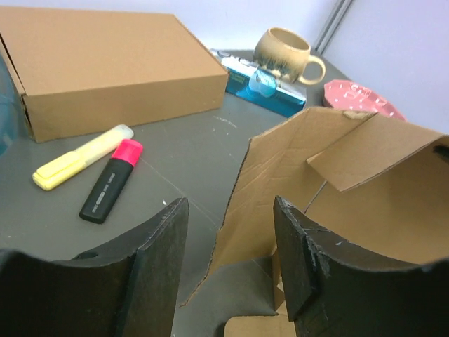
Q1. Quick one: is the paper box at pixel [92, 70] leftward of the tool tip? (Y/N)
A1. Y.

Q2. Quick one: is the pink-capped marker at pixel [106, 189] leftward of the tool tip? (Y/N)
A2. Y.

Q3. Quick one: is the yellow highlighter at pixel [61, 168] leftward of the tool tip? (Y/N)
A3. Y.

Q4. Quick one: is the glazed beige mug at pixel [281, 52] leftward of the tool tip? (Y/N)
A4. N.

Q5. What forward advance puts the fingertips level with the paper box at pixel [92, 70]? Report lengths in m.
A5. About 0.205 meters.

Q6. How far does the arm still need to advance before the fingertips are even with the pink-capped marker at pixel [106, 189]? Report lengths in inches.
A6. About 3.1 inches.

